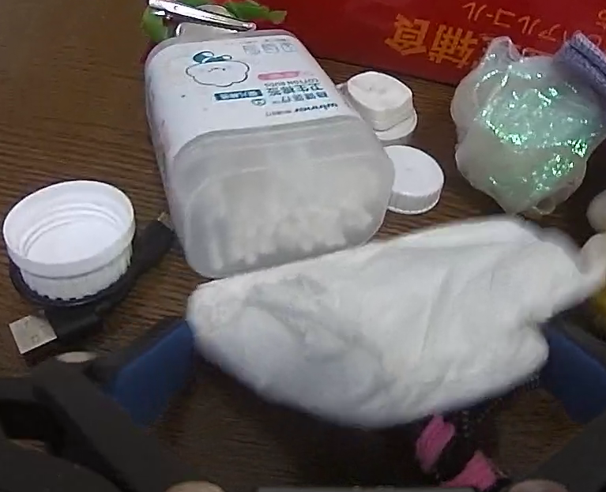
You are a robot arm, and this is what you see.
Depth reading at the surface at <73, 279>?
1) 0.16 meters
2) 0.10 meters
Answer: 1
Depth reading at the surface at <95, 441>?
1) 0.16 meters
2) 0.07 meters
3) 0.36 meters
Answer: 2
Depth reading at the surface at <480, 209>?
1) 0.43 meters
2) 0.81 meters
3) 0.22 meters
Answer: 3
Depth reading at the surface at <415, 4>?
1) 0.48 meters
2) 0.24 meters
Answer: 2
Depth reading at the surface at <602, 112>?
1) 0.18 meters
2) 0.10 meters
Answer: 1
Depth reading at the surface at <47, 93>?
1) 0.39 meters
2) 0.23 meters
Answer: 2
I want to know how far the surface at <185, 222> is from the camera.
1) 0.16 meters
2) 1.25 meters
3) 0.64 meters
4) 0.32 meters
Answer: 1
